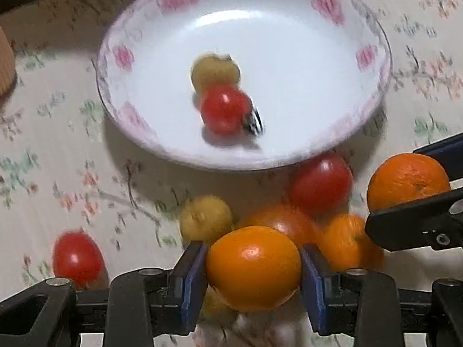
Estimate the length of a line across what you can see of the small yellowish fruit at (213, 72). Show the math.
Actual span: about 2.8 cm
Endpoints: (191, 80), (236, 65)
Span in the image = sqrt((236 - 191)^2 + (80 - 65)^2) = 47 px
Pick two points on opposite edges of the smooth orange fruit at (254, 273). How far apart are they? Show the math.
Actual span: about 3.0 cm
Endpoints: (248, 226), (260, 312)
Span in the image = sqrt((260 - 248)^2 + (312 - 226)^2) = 87 px
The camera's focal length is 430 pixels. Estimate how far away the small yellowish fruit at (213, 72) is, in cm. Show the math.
Depth = focal length * actual span / span in the image = 430 * 2.8 / 47 = 25.6 cm
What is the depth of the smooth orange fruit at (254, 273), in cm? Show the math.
Depth = focal length * actual span / span in the image = 430 * 3.0 / 87 = 14.8 cm
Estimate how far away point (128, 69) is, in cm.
26.2
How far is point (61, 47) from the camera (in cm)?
30.7
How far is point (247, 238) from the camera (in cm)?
14.2
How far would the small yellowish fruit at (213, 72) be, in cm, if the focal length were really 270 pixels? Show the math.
Depth = focal length * actual span / span in the image = 270 * 2.8 / 47 = 16.1 cm
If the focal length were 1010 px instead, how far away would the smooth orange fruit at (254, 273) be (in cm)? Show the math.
Depth = focal length * actual span / span in the image = 1010 * 3.0 / 87 = 34.8 cm
